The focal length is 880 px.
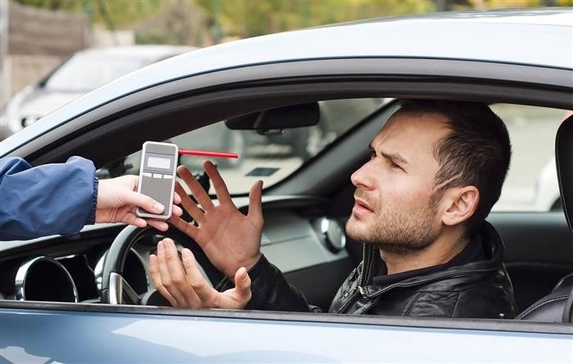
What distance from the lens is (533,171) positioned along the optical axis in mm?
11180

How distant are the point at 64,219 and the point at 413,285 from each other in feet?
2.49

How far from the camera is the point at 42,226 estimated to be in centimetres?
169

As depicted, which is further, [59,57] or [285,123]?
[59,57]

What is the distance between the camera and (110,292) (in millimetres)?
2008

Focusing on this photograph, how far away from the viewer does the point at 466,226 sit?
2.10 metres

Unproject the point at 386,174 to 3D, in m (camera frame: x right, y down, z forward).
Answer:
(0.23, -0.02, 2.04)

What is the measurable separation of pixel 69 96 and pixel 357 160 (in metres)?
8.38

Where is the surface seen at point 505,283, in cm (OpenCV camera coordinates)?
(52, 24, 208)

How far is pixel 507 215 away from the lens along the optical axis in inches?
133

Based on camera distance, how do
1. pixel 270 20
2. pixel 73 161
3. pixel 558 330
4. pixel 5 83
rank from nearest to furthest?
pixel 558 330
pixel 73 161
pixel 5 83
pixel 270 20

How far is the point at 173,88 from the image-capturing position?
1.72 m

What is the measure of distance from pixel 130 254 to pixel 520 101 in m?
1.19

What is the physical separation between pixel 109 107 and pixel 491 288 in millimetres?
927

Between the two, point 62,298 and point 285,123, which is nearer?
point 62,298

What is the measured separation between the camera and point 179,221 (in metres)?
2.36

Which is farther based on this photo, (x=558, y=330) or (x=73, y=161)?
(x=73, y=161)

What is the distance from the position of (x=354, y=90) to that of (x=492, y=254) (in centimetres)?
70

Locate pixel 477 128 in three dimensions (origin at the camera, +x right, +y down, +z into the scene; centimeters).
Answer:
(45, -13, 204)

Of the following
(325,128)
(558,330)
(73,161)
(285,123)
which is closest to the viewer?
(558,330)

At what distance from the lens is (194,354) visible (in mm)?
1577

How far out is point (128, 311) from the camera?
1709mm

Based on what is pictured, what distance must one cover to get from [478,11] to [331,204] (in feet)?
5.25
